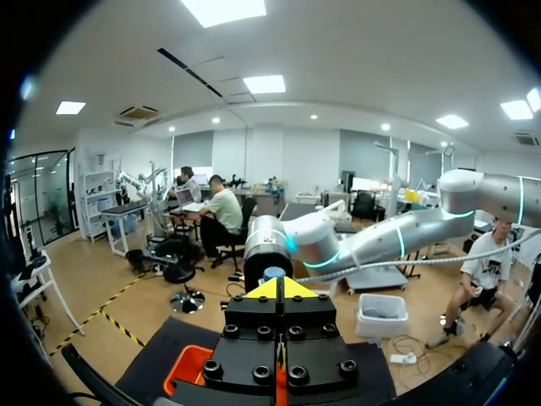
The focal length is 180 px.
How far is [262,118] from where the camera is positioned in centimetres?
399.5

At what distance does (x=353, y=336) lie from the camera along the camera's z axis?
1121 millimetres

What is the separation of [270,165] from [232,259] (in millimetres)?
3049

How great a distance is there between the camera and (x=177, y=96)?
7.607ft

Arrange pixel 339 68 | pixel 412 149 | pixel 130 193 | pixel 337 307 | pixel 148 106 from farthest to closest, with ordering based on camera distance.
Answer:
1. pixel 412 149
2. pixel 130 193
3. pixel 148 106
4. pixel 339 68
5. pixel 337 307

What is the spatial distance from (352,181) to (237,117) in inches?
130.48

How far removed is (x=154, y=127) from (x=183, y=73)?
269.2 cm

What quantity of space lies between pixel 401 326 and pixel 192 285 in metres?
2.102

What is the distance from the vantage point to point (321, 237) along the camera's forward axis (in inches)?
14.42

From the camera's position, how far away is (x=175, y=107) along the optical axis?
2817mm

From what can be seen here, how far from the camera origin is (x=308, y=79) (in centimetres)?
212.5

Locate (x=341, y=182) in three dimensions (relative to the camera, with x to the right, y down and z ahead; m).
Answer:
(1.766, -0.813, 4.839)

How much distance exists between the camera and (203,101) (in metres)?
2.810

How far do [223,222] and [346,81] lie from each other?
8.652 ft

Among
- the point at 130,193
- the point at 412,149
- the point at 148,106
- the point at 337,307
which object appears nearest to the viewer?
the point at 337,307

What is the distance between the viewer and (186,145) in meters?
5.054

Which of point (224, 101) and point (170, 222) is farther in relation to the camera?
point (224, 101)

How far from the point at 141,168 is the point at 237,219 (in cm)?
420.1

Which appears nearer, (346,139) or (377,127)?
(377,127)

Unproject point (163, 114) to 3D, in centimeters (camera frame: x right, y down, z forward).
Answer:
(-261.7, -219.1, 301.9)

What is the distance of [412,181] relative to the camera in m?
4.536

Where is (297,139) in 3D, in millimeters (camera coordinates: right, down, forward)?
(534, -1998, 4699)

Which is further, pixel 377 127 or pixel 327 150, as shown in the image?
pixel 327 150
